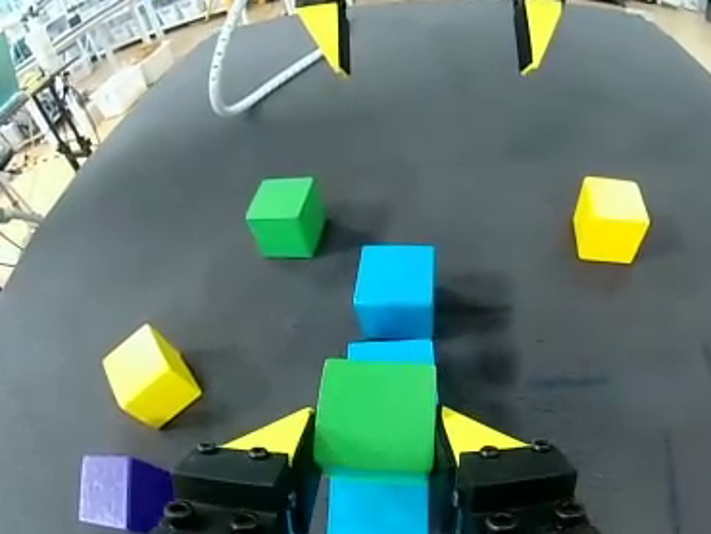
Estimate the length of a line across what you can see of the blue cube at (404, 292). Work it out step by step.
Actual span ~ 3.0 cm
Opposite edges: (354, 292), (433, 292)
Span in pixels = 433 - 354 = 79 px
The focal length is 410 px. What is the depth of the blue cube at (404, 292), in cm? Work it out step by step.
Depth = focal length * actual span / span in pixels = 410 * 3.0 / 79 = 15.6 cm
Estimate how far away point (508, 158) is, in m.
0.241
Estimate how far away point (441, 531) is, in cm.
12.2
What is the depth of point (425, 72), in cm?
32.8
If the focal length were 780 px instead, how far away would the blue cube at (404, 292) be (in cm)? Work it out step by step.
Depth = focal length * actual span / span in pixels = 780 * 3.0 / 79 = 29.6 cm
